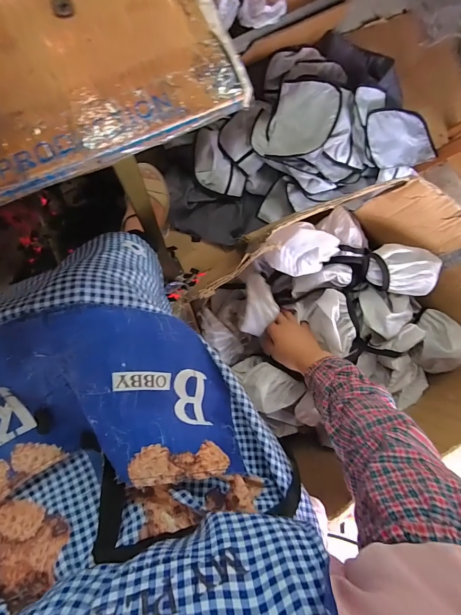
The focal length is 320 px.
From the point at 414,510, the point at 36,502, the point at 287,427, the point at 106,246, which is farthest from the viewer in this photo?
the point at 287,427

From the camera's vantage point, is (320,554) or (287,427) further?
(287,427)

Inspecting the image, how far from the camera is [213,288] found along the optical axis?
0.440m

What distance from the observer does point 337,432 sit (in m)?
0.410

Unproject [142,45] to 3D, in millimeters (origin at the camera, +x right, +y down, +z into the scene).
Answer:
(-60, -178, 221)

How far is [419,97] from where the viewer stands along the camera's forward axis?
1.176 meters

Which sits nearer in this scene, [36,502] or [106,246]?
[36,502]

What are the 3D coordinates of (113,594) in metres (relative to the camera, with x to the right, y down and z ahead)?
(-0.071, 0.174, 0.197)

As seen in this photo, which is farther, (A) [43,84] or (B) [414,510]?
(B) [414,510]

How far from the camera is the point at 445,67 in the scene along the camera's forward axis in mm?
1106

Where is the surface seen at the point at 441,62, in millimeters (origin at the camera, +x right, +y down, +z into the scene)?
(718, -835, 1107)

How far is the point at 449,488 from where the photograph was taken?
276 millimetres

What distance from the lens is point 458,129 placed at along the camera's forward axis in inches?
41.66

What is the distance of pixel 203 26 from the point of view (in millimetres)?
226

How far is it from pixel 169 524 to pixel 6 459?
0.574 ft

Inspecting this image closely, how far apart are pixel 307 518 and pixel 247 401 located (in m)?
0.155

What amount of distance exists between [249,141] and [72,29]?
29.65 inches

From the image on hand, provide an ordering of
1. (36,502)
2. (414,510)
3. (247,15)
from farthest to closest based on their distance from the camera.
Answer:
(247,15)
(36,502)
(414,510)

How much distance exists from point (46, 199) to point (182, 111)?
34.71 inches

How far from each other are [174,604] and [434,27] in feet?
5.344

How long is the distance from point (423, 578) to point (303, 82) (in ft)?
3.313

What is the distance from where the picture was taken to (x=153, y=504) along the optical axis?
0.328 meters

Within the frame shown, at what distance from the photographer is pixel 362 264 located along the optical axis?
1.922 feet
